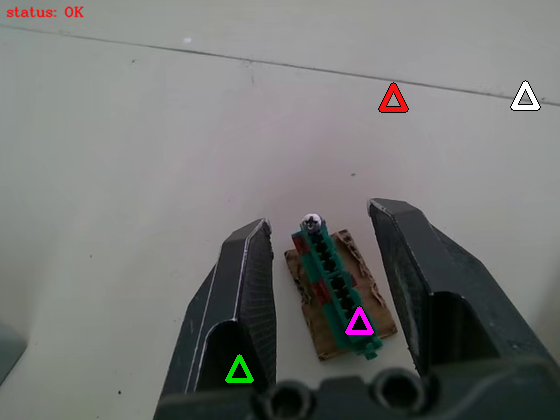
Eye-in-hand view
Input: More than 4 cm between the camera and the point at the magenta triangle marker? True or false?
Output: True
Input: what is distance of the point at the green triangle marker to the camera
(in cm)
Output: The point at the green triangle marker sits 6.7 cm from the camera.
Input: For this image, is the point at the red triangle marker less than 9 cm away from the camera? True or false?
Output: False
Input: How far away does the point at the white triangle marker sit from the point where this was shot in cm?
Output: The depth of the point at the white triangle marker is 13.7 cm.
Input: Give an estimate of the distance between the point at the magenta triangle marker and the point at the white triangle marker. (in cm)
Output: Measured point to point, the point at the magenta triangle marker and the point at the white triangle marker are 11.6 cm apart.
